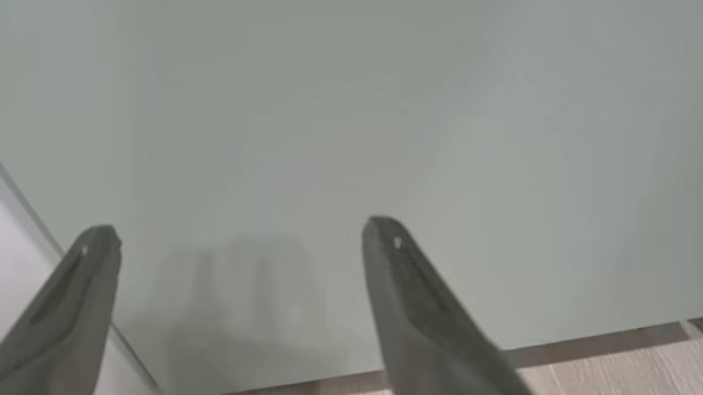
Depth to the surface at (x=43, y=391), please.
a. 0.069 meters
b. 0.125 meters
a.
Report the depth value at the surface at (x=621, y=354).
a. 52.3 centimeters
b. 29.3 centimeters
a.
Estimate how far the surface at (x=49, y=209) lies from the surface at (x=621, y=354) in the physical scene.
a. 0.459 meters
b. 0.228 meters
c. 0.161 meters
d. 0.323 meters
a.
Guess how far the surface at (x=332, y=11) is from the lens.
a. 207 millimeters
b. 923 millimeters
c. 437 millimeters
a.
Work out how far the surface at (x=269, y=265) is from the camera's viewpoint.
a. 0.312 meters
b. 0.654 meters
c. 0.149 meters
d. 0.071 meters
a.
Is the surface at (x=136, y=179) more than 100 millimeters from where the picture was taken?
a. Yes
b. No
a.
